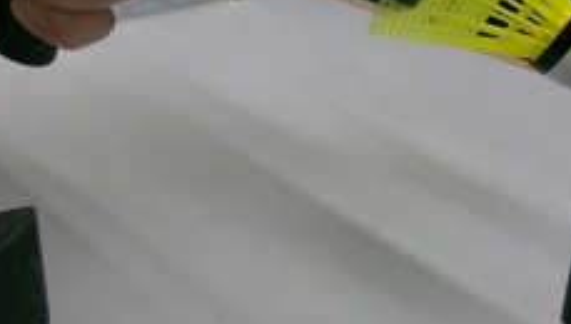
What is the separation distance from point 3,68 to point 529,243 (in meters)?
0.301

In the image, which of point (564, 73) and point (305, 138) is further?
point (305, 138)

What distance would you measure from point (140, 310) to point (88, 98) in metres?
0.157

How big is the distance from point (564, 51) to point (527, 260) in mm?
100

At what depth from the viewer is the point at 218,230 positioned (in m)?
0.228

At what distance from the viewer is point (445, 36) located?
0.199 m

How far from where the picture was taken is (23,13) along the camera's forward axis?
169 millimetres

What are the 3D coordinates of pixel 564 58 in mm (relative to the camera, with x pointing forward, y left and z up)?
(193, -96, 35)

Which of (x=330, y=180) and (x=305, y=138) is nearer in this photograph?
(x=330, y=180)

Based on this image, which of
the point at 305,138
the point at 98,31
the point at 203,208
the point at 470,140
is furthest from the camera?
the point at 470,140

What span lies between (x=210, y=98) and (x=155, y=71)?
0.148ft

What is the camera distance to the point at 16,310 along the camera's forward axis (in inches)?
2.89

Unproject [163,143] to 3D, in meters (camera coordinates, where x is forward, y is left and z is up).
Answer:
(0.276, 0.063, 0.009)

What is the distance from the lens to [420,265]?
9.13 inches

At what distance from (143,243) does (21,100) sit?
0.130 meters

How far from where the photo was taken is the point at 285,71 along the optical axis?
375 millimetres

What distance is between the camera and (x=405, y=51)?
0.445 m

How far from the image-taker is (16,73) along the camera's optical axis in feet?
1.018

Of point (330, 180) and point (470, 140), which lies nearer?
point (330, 180)

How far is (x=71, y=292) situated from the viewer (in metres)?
0.186

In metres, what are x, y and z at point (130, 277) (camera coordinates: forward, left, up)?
(0.197, 0.058, -0.043)

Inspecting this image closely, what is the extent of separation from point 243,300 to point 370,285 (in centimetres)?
5.3

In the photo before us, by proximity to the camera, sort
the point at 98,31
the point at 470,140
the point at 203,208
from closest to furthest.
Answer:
the point at 98,31 → the point at 203,208 → the point at 470,140
